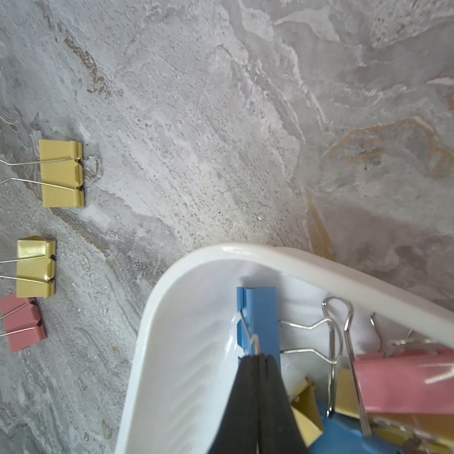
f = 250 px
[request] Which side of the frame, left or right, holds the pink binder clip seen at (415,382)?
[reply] Right.
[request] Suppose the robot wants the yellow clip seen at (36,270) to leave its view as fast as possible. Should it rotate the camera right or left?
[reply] Right.
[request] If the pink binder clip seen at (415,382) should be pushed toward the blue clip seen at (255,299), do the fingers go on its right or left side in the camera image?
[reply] Right.
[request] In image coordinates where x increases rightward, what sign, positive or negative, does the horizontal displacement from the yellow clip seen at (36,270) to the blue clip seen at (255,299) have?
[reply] Positive.
